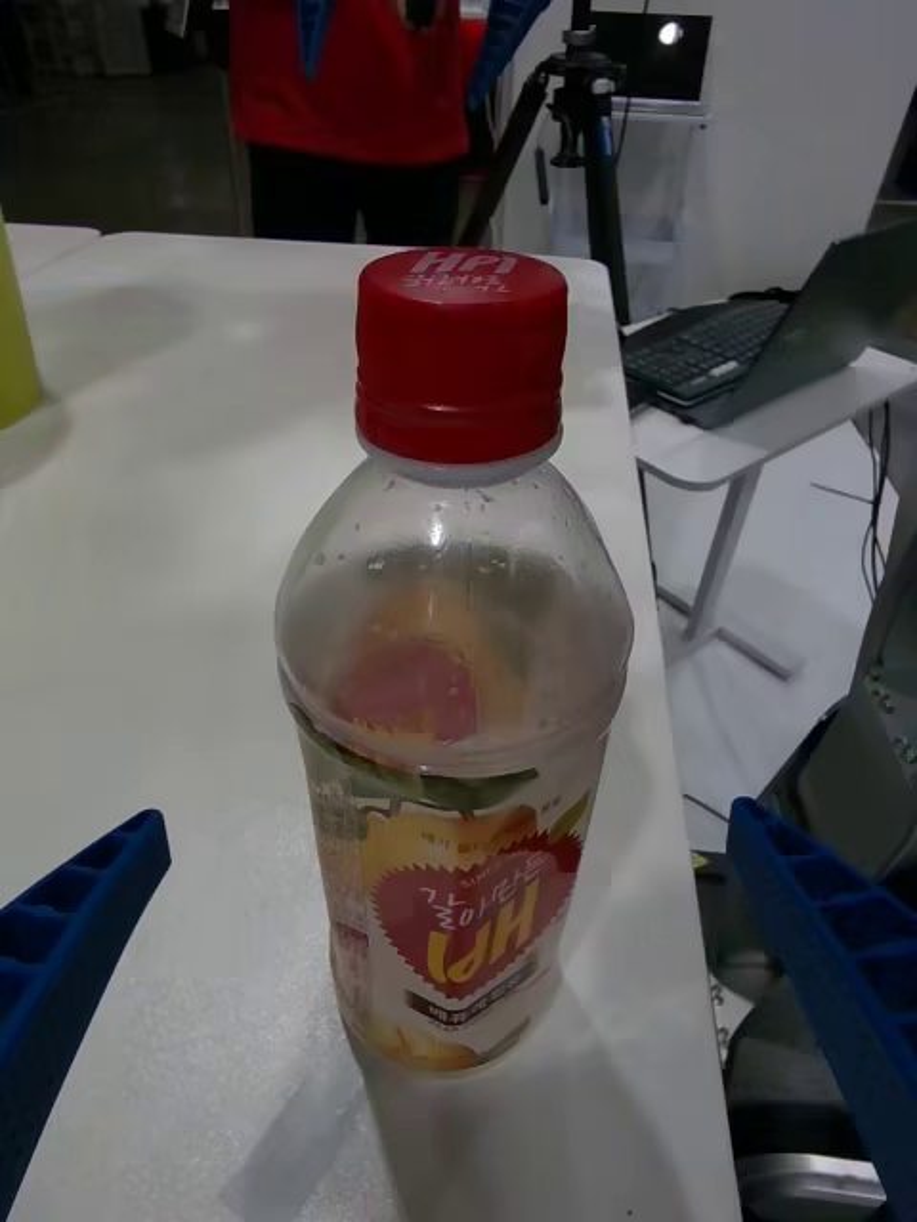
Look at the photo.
Which would hide a larger part of the camera image when carried close to the lens, the red cap at (x=447, y=358) or the bottle at (x=453, y=659)?
Answer:
the bottle
If y increases upward from the bottom of the image, is the y of the bottle at (x=453, y=659) minus the y of the red cap at (x=447, y=358) positive or negative?
Answer:
negative
Holding which one near the lens would still let the robot see more of the scene, the bottle at (x=453, y=659) or the red cap at (x=447, y=358)?
Answer:
the red cap
